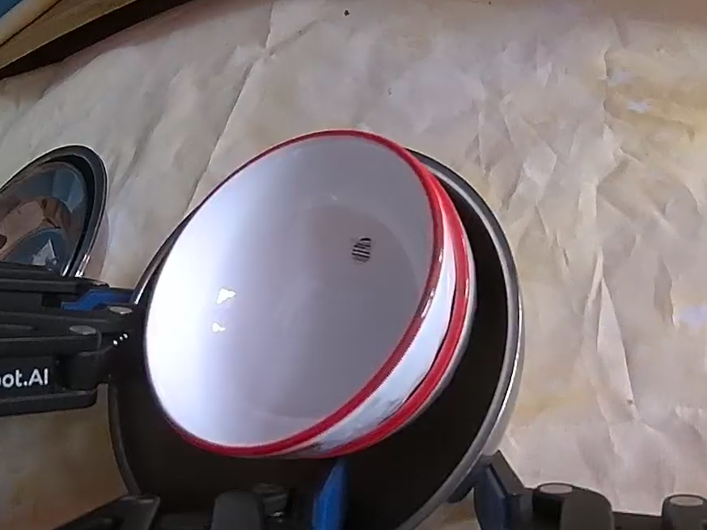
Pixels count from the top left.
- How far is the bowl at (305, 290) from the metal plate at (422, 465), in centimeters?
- 5.7 centimeters or so.
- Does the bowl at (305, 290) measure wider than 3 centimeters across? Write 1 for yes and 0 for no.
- 1
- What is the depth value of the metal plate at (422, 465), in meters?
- The depth is 0.121 meters.
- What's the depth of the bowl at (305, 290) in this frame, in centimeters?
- About 15.3 centimeters from the camera.
